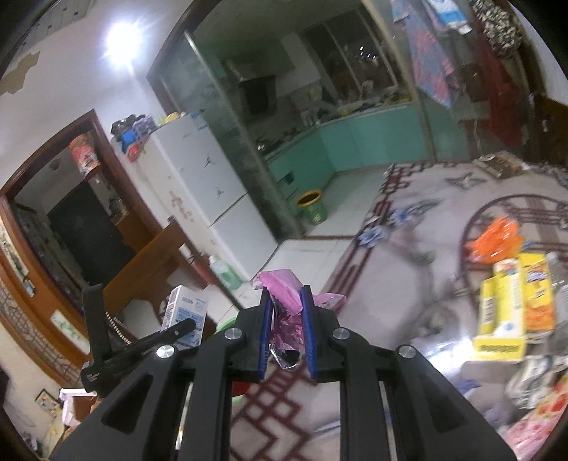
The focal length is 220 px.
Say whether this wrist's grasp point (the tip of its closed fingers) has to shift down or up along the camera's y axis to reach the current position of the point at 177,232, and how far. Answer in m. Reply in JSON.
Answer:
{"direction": "up", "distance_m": 0.059}

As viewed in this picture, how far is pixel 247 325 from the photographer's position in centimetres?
8.6

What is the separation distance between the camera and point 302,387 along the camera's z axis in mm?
255

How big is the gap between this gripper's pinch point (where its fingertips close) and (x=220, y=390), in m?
0.082

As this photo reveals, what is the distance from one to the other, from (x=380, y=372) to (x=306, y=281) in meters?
1.520

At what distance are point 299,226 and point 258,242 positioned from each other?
408 mm

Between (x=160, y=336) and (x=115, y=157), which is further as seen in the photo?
(x=115, y=157)

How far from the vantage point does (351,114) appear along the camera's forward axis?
2275mm

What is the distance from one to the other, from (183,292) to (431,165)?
0.749m

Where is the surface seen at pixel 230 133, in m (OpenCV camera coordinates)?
(-0.442, -0.870, 1.601)

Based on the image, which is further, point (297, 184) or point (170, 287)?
point (297, 184)

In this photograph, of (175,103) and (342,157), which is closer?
(175,103)

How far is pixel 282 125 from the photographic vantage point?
2.837 m

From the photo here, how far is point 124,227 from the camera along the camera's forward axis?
2372 mm

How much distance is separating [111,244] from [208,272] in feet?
9.681

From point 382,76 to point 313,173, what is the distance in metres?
1.735

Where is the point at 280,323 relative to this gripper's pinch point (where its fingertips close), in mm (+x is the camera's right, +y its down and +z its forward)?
(-3, 11, -13)

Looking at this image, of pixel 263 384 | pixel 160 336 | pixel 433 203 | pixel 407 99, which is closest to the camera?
pixel 160 336

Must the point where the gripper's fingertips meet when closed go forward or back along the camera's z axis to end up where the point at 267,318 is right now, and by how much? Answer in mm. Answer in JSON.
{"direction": "back", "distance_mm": 37}

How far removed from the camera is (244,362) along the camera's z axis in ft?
0.218

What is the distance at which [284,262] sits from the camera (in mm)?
1861

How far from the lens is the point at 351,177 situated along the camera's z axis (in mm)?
2658

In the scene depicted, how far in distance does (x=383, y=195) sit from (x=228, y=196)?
136.3 cm

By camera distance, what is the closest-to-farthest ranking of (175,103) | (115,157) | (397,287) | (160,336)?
(160,336) → (397,287) → (115,157) → (175,103)

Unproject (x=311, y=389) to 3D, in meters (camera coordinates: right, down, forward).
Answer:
(0.037, 0.207, 0.247)

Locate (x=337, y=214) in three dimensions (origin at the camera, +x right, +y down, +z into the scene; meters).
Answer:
(0.519, -0.250, 2.109)

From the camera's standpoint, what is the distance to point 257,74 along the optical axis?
244.1cm
